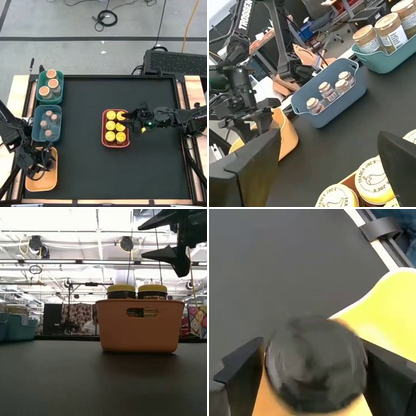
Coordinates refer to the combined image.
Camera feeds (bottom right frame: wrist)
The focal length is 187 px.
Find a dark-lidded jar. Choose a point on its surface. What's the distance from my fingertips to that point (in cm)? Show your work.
Where the fingertips would meet: pixel (304, 347), depth ≈ 11.0 cm
Dark-lidded jar: pixel (314, 363), depth ≈ 8.0 cm
Ahead = object depth - fingertip depth = 8.0 - 11.0 = -3.0 cm
Right of the fingertips ≈ 0.1 cm
Down from the fingertips ≈ 0.2 cm
Distance = √(ahead² + right² + down²) = √((-3.0)² + 0.1² + 0.2²) = 3.0 cm
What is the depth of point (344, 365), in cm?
7.9
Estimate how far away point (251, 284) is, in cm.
21.0
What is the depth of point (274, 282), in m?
0.213
